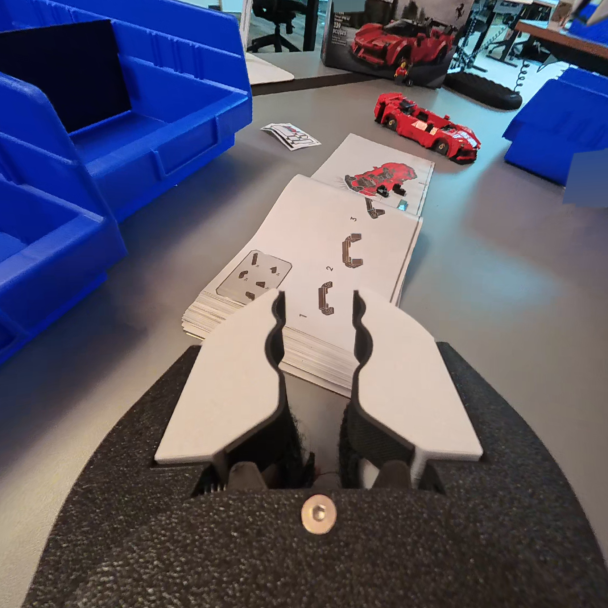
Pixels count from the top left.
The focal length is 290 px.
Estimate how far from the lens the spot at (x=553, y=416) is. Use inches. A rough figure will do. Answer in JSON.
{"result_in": 7}
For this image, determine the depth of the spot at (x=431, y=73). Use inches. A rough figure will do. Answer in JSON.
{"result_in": 25}
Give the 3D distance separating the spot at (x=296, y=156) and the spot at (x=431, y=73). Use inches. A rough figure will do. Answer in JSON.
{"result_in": 20}
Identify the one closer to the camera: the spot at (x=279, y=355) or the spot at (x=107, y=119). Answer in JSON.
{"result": "spot at (x=279, y=355)"}
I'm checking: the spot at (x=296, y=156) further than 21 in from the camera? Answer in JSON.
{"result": false}
